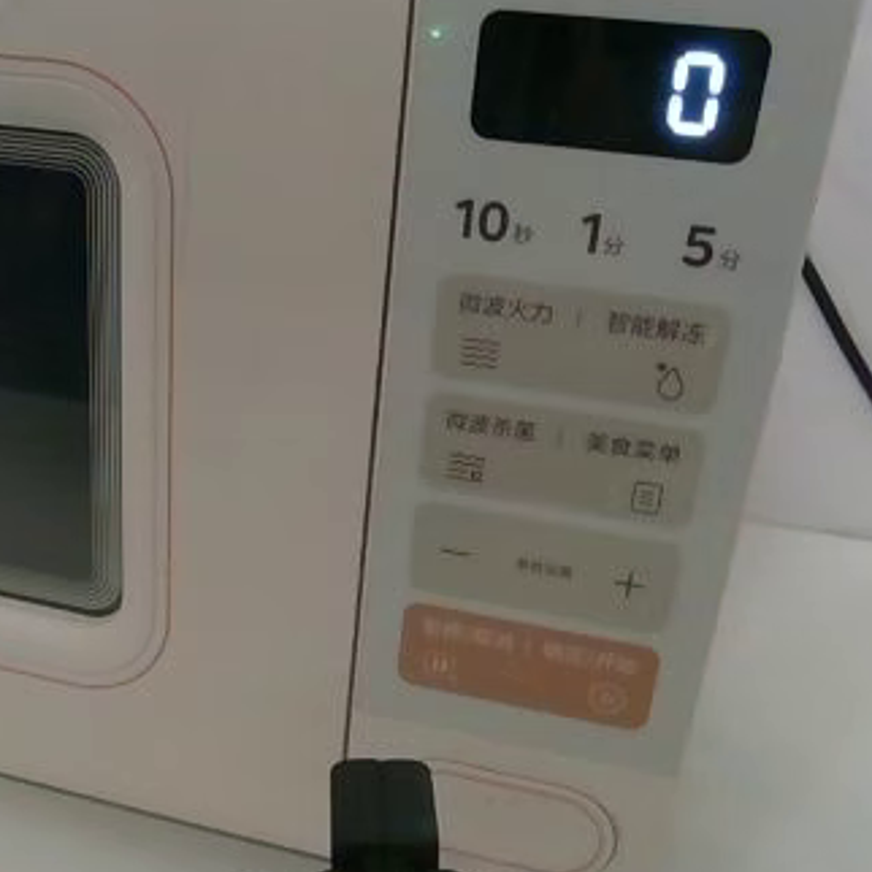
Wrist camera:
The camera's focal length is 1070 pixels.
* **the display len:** 53 millimetres
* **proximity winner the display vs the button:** the display
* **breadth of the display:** 24 millimetres
